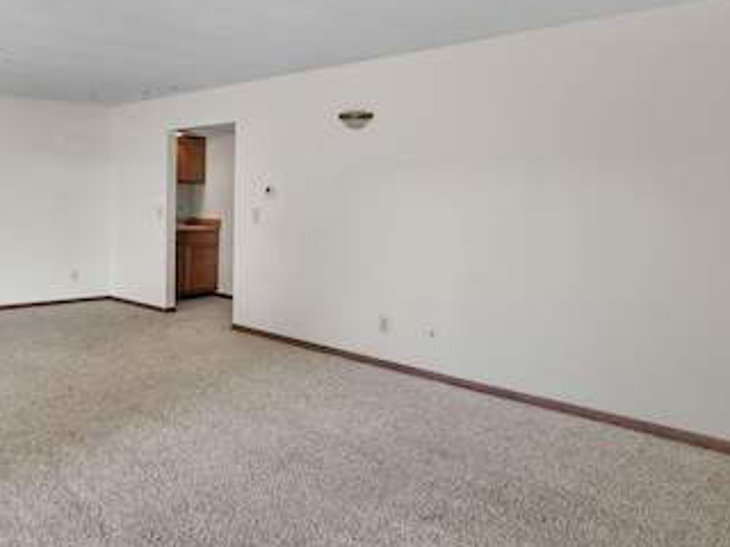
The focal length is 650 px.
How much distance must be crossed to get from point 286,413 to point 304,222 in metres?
2.00

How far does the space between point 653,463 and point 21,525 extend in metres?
2.92

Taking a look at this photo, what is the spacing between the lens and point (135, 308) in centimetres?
684

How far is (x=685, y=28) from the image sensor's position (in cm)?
373

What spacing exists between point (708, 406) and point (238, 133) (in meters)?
4.01

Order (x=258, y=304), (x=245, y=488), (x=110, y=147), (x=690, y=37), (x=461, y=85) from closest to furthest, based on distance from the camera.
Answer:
(x=245, y=488) < (x=690, y=37) < (x=461, y=85) < (x=258, y=304) < (x=110, y=147)

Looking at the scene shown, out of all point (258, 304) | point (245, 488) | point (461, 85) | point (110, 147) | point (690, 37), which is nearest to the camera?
point (245, 488)

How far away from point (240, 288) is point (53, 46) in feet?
9.05

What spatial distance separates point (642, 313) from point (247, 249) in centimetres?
323

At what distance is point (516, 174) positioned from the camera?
171 inches

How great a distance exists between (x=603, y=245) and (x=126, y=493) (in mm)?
2937

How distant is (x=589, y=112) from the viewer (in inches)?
160

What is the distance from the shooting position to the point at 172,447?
324cm

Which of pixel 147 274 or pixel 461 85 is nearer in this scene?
pixel 461 85

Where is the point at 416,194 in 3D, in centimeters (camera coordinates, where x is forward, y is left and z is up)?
(478, -33, 58)

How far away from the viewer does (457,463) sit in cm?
341

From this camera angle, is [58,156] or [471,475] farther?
[58,156]

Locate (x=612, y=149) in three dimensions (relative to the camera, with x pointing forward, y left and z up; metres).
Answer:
(4.01, -1.36, 0.73)

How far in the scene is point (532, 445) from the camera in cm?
373

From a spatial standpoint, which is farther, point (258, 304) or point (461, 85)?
point (258, 304)

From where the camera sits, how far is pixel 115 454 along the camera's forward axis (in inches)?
122

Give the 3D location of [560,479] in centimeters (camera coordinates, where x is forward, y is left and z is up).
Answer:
(333, -84, -92)

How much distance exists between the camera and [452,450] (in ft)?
11.7
